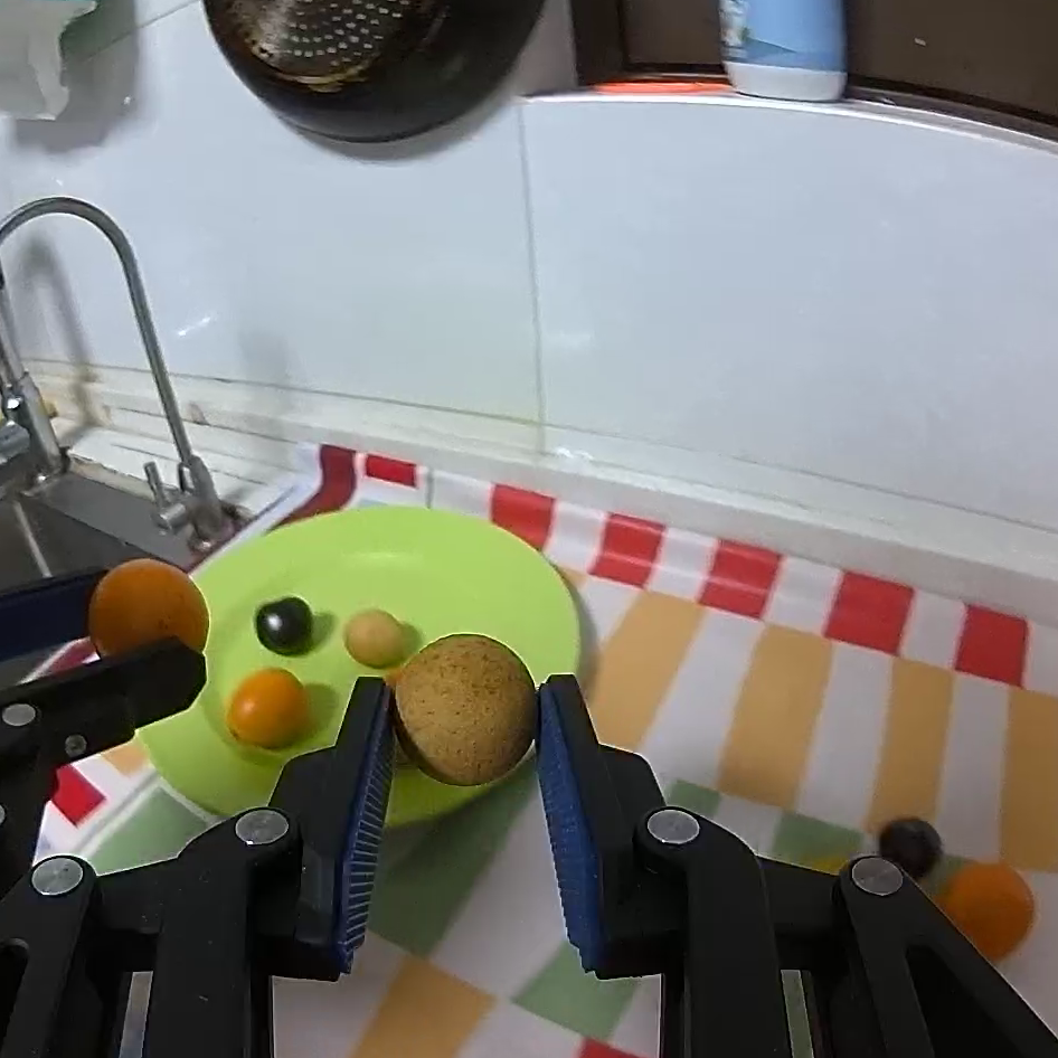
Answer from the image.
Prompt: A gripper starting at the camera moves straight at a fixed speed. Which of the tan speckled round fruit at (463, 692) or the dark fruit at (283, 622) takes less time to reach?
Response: The tan speckled round fruit

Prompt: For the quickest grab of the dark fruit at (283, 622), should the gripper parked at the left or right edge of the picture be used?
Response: Left

